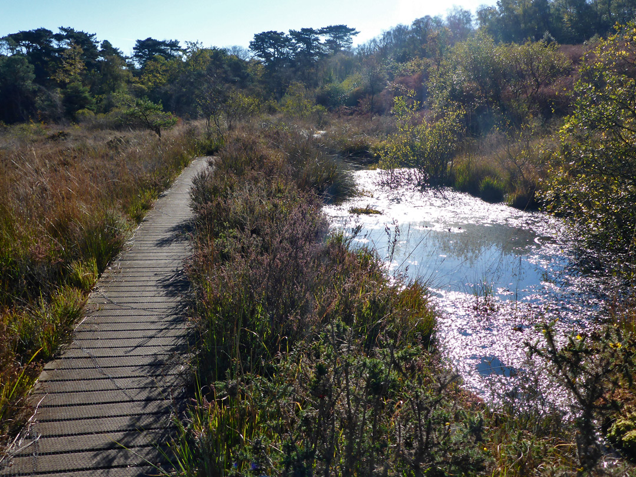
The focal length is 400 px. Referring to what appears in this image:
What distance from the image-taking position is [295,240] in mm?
3705

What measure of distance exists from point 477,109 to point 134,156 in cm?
1294

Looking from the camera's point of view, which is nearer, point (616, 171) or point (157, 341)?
point (157, 341)

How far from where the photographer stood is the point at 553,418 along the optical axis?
272cm

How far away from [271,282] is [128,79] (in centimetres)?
4158

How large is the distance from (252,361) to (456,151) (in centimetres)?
1166

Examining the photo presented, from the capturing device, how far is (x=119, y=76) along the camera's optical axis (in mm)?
36812

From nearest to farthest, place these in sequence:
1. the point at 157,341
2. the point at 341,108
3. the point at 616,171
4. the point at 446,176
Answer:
the point at 157,341, the point at 616,171, the point at 446,176, the point at 341,108

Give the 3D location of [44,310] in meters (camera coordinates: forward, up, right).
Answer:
(3.19, -0.57, -2.18)

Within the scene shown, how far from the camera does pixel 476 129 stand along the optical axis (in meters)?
15.4

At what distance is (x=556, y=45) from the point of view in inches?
689

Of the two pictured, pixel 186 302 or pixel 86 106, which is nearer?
pixel 186 302

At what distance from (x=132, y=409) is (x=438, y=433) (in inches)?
72.9

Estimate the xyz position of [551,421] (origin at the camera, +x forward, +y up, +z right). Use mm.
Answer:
(2793, -1282, 1631)

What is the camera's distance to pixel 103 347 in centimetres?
312

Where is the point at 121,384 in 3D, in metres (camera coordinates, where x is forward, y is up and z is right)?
(2.70, -0.99, -1.33)

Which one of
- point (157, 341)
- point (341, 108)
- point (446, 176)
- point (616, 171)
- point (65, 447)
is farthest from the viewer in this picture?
point (341, 108)

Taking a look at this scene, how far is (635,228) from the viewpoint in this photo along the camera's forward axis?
514 centimetres

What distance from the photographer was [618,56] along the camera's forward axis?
221 inches

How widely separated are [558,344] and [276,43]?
4886 cm

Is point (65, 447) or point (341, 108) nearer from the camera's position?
point (65, 447)

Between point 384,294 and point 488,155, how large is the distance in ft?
31.3

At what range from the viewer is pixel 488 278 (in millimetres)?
5820
